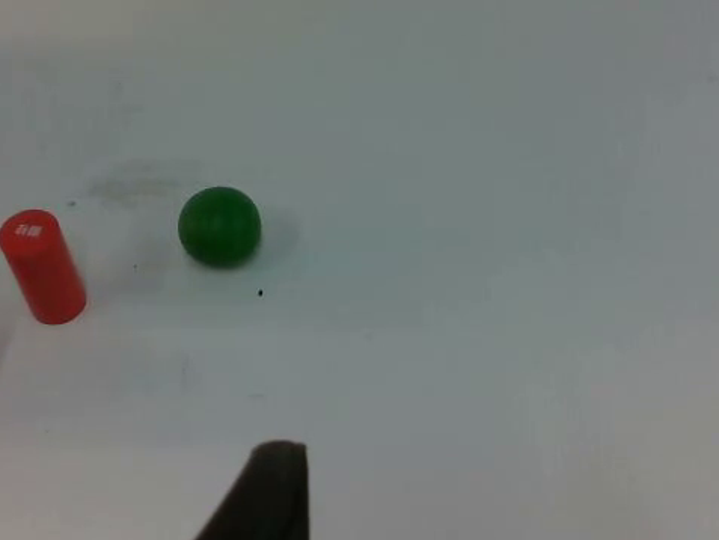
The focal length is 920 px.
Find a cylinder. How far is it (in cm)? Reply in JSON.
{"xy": [44, 270], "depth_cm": 44.1}
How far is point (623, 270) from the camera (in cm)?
49.4
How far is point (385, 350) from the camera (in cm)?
46.1
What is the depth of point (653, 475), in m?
0.416
